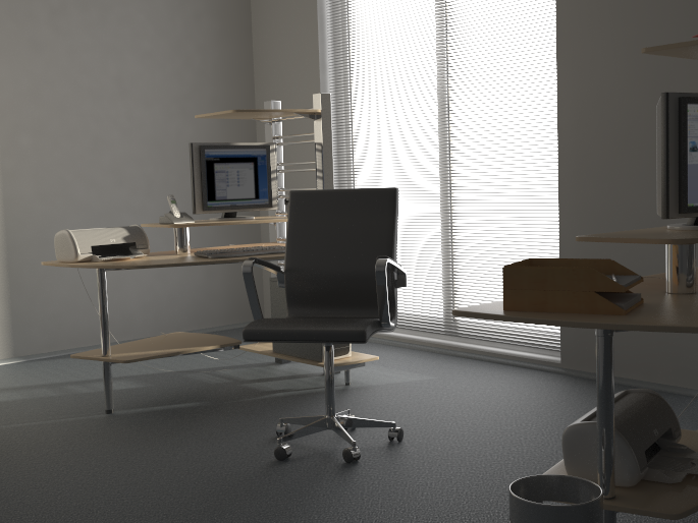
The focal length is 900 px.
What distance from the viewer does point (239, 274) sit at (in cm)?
687

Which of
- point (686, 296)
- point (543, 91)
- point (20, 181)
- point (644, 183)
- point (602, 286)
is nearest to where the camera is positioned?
point (602, 286)

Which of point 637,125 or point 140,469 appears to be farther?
point 637,125

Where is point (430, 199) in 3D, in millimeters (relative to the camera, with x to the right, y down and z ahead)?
(510, -385, 5640)

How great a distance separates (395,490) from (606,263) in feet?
3.94

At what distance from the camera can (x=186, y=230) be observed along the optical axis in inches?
183

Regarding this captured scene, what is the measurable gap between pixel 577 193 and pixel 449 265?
108 centimetres

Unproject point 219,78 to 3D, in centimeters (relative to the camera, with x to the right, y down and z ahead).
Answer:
(-95, -135, 668)

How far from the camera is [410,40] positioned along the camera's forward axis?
19.1 ft

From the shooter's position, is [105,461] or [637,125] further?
[637,125]

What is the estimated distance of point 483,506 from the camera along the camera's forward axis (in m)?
2.96

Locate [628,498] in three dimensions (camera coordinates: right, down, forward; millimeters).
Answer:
(685, 581, 2212)

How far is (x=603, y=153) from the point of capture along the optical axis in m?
4.58

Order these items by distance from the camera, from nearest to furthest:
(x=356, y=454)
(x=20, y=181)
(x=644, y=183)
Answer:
(x=356, y=454), (x=644, y=183), (x=20, y=181)

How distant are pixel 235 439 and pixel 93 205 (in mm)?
2795

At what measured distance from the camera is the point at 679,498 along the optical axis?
2197 mm

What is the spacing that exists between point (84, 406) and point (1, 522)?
1.57 metres

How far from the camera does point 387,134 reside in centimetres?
606

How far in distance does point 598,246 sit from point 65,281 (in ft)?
11.3

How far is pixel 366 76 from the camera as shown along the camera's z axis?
600 cm

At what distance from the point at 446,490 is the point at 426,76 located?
3.13 m

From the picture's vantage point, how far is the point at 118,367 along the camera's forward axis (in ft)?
18.0

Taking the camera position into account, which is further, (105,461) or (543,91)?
(543,91)
